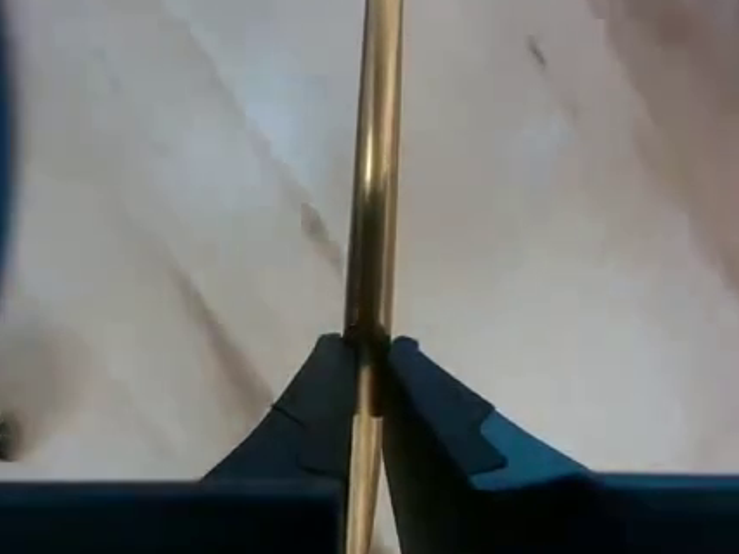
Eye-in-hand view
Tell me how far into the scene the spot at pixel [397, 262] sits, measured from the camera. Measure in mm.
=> Its depth is about 168 millimeters.
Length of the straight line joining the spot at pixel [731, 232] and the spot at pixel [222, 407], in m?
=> 0.160 meters or so.
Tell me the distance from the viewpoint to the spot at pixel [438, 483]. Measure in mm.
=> Roughly 65 millimeters.
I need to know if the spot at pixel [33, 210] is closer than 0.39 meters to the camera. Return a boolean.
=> True
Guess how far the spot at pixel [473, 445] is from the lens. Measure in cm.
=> I'd say 6.6 centimeters.
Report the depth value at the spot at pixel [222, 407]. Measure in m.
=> Roughly 0.189 meters from the viewpoint.
